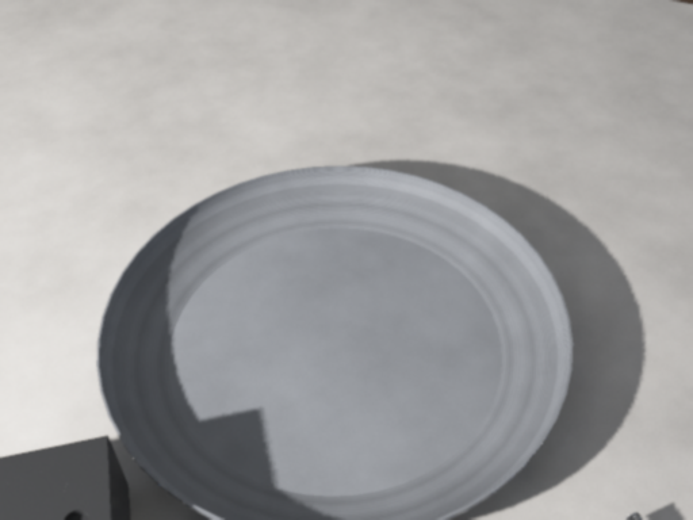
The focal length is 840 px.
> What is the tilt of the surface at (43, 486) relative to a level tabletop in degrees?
0
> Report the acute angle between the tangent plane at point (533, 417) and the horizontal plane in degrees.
31
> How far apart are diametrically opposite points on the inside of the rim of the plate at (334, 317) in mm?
248
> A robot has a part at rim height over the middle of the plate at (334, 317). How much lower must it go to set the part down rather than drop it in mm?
23
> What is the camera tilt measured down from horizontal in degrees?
47
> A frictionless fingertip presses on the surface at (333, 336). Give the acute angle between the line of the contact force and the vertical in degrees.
0
